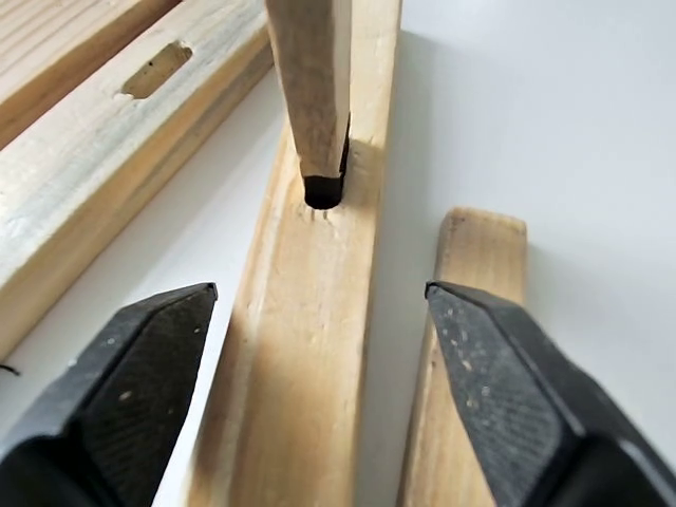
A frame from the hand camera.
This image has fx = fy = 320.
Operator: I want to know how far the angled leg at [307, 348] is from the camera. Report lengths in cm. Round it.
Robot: About 8 cm
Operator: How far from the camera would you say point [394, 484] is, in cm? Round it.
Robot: About 9 cm
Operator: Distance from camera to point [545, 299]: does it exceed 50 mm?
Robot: Yep
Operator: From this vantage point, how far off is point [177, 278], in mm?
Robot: About 119 mm
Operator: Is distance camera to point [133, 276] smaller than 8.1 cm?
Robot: Nope
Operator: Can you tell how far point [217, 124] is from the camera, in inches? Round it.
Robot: About 6 in
